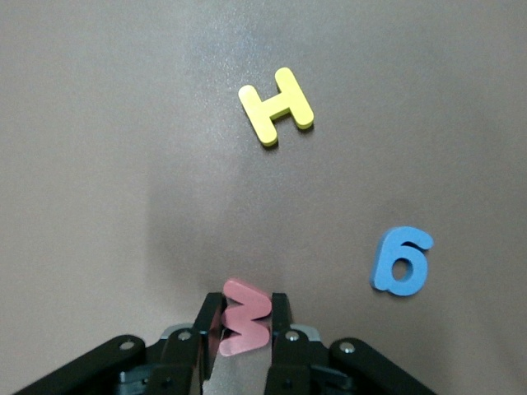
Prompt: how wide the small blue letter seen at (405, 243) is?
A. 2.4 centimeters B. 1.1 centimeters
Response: A. 2.4 centimeters

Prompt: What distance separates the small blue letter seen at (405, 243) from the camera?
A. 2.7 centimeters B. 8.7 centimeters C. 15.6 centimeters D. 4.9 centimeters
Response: C. 15.6 centimeters

